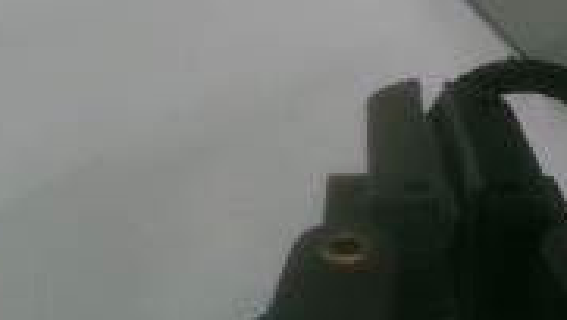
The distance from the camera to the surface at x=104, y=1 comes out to 19.9 cm.
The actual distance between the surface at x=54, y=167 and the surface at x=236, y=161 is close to 4.3 cm.
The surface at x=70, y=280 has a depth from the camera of 15.9 cm.
